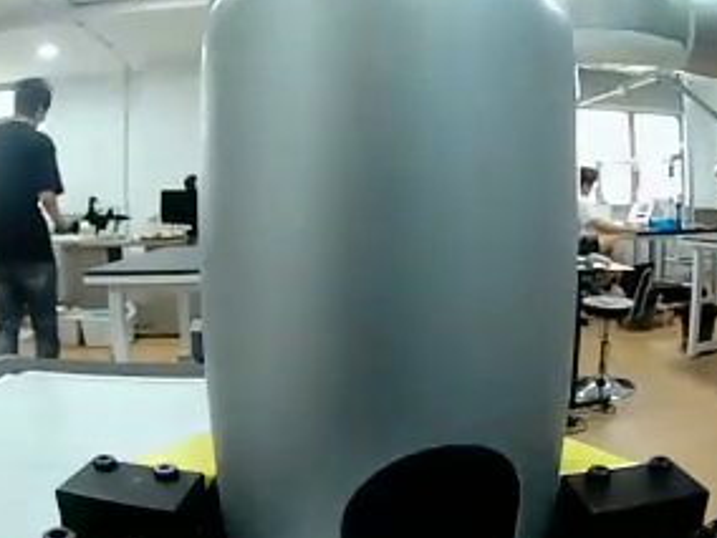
Can you measure pixel [677, 253] to the inspection probe at [385, 405]?
A) 15.7 feet B) 24.3 feet
-> A)
Can you measure pixel [241, 274] to pixel [137, 132]?
A) 18.2 feet B) 9.2 feet
-> A)
Can you measure pixel [536, 286] to pixel [18, 39]?
A) 7.6 feet B) 36.5 feet C) 3.5 feet D) 16.6 feet
-> D)
Can you measure pixel [172, 329] to pixel [61, 6]?
A) 19.3 feet B) 8.8 feet
-> B)
So which is further, pixel [536, 286] or pixel [61, 6]?
A) pixel [536, 286] B) pixel [61, 6]
-> B)
What's the range from the camera to pixel [241, 274]?
A) 0.5 feet B) 0.1 feet C) 0.2 feet D) 0.9 feet
-> C)
